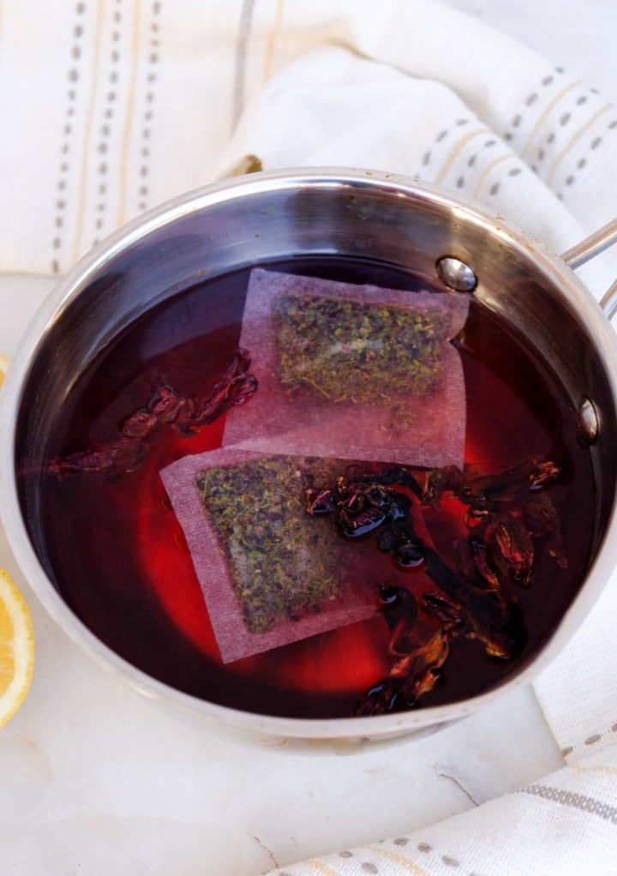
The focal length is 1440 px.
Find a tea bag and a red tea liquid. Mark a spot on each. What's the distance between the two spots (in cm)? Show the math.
Tea bag: at (353, 371), depth: about 40.9 cm
Red tea liquid: at (154, 555), depth: about 37.9 cm
Gap across the image: about 7.3 cm
Depth gap = 40.9 - 37.9 = 3.0 cm
Total distance = sqrt(gap across the image^2 + depth gap^2) = sqrt(7.3^2 + 3.0^2) = 7.9 cm
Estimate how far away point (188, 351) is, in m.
0.41
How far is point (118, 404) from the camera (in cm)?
39.9
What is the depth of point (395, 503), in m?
0.38
